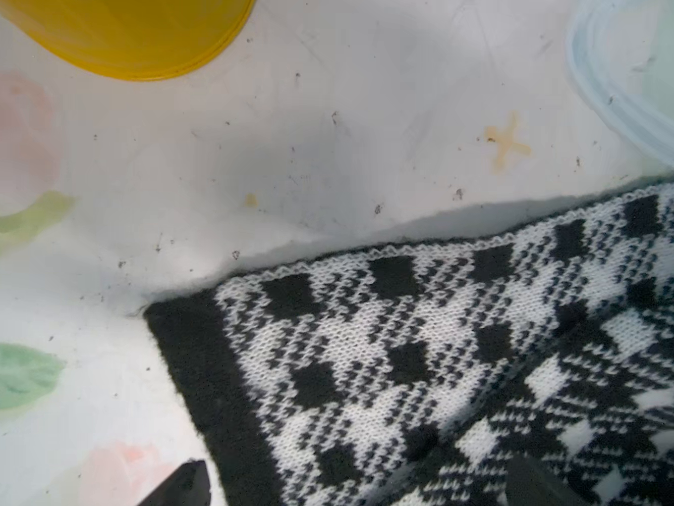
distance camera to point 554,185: 15 cm
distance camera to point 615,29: 15 cm
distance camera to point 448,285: 15 cm
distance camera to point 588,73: 15 cm
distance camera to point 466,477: 15 cm
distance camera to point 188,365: 14 cm
